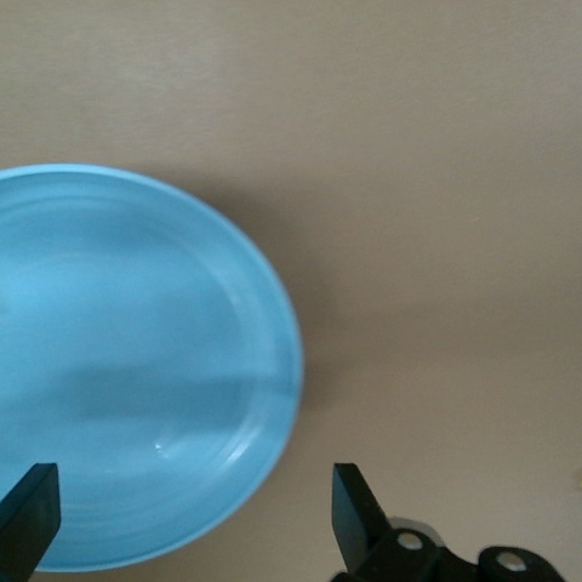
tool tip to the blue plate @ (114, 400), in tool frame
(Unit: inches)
left by 1.8; up by 0.2; forward by 2.6
